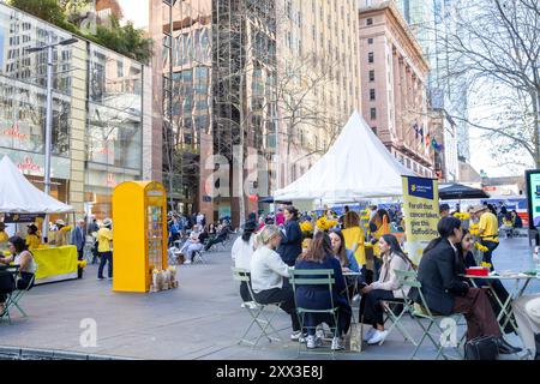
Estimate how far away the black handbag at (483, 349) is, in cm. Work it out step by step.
Endpoints: (464, 348), (498, 348)
True span ≈ 35.4 cm
Span in the image = 498 − 464 = 34 px
Focal length ≈ 510 px
Depth = focal length × true span ÷ span in the image = 510 × 35.4 ÷ 34 = 531.0 cm
